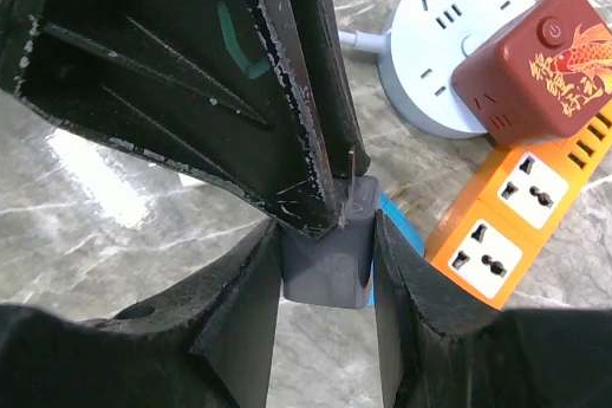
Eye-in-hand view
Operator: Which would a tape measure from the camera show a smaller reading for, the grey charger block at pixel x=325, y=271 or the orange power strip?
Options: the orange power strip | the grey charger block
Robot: the grey charger block
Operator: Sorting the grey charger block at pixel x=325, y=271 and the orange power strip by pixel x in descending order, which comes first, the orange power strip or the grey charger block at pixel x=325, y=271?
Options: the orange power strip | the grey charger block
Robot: the orange power strip
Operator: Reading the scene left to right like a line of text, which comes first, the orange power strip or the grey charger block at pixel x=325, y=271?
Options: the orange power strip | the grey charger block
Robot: the grey charger block
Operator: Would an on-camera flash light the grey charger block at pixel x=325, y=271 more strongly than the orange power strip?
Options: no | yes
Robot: yes
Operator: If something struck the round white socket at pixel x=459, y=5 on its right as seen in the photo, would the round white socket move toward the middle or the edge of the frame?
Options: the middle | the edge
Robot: the middle
